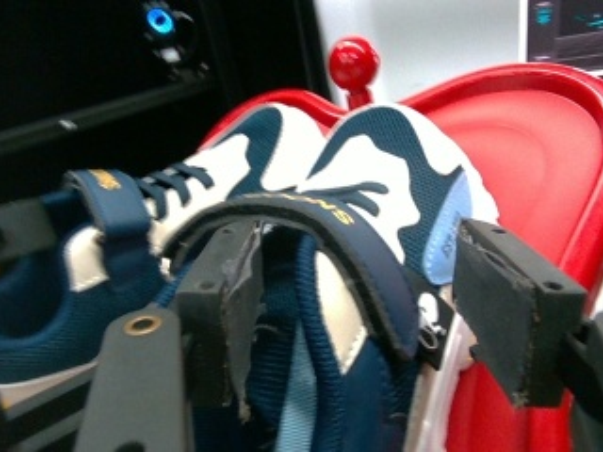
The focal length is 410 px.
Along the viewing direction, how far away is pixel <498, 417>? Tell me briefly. 137 millimeters from the camera.
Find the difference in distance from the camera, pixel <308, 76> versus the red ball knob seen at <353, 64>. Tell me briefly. Around 1093 millimeters, I think.
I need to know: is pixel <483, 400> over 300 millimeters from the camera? nope
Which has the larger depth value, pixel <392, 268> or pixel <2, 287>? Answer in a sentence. Pixel <2, 287> is farther.
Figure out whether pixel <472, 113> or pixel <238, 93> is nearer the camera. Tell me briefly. Pixel <472, 113>, it seems.
